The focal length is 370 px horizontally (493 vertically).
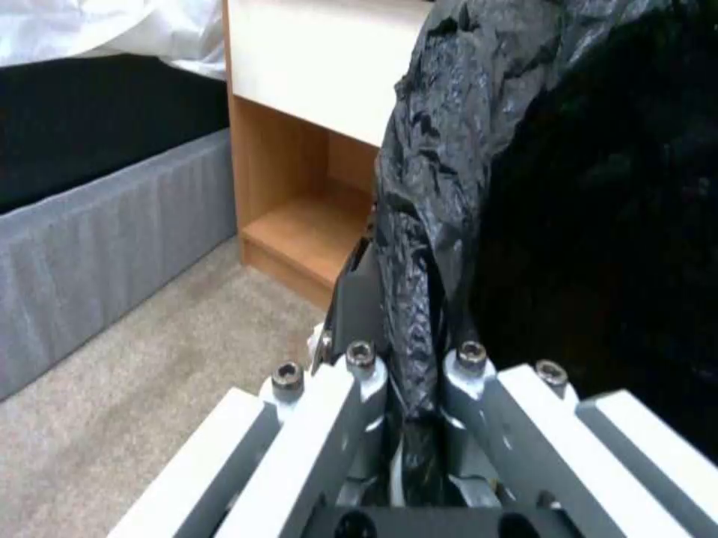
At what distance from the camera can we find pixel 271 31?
564 mm

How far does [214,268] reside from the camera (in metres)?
0.76

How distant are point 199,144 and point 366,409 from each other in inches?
29.32

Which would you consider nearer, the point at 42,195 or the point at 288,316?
the point at 42,195

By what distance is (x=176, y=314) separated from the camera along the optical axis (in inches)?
25.91

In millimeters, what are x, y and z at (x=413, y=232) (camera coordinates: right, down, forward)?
(16, -8, 102)

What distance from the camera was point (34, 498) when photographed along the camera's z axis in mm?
432

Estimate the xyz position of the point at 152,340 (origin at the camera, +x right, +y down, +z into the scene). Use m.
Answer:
(-0.344, 0.090, 0.612)

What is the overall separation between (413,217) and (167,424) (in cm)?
52.4

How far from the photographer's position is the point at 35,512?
42.3cm

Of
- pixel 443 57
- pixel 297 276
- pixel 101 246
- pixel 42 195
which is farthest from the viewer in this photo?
pixel 297 276

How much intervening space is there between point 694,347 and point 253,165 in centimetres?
69.3

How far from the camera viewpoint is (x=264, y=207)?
788 millimetres

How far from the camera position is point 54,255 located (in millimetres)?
525

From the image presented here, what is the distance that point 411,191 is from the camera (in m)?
0.10

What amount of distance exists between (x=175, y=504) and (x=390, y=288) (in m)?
0.06

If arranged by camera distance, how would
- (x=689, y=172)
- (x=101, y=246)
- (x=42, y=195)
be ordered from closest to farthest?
1. (x=689, y=172)
2. (x=42, y=195)
3. (x=101, y=246)

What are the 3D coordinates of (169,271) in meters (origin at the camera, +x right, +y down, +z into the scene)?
(-0.366, 0.004, 0.713)

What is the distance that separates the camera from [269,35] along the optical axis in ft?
1.87

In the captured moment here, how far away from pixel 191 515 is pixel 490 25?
0.398 ft

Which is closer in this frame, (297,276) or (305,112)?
(305,112)

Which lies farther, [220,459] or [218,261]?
[218,261]

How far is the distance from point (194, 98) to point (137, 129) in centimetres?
12.3
